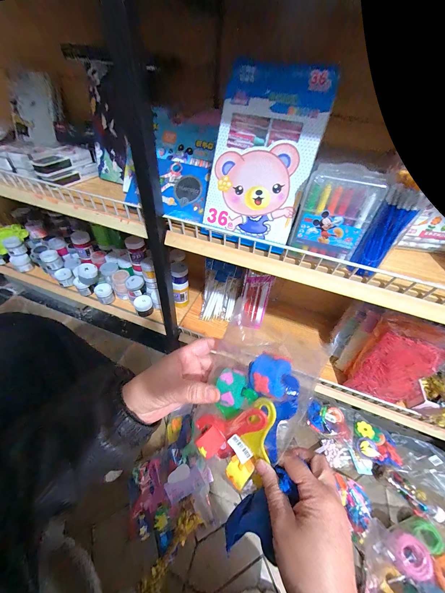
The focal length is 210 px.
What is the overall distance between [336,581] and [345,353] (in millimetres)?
568

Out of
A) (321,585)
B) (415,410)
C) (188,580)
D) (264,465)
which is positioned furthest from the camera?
(415,410)

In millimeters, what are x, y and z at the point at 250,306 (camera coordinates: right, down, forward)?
(101, 34, 759)

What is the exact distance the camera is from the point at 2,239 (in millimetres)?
814

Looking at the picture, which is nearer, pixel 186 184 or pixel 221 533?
pixel 186 184

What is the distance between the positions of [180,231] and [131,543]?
2.221ft

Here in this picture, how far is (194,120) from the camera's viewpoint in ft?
1.50

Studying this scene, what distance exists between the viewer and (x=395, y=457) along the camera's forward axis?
600 mm

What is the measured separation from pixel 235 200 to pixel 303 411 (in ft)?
2.05

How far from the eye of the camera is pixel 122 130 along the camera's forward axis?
556 millimetres

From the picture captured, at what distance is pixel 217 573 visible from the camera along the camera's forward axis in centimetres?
45.1

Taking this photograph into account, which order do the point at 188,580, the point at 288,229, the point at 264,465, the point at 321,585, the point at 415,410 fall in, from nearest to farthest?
the point at 321,585, the point at 264,465, the point at 288,229, the point at 188,580, the point at 415,410

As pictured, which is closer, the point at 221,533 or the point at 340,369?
the point at 221,533

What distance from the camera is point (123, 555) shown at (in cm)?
44.1

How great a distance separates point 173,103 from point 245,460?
2.251 ft

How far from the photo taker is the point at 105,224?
0.49 metres

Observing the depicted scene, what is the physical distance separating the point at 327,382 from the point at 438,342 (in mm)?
284

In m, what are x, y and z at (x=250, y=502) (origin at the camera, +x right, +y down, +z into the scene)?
(0.032, 0.235, 0.243)

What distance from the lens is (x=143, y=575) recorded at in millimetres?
428

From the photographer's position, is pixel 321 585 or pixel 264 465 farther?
pixel 264 465

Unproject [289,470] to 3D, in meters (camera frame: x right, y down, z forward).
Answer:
(0.071, 0.182, 0.223)

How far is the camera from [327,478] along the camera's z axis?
223 millimetres

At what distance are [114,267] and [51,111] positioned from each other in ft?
1.52
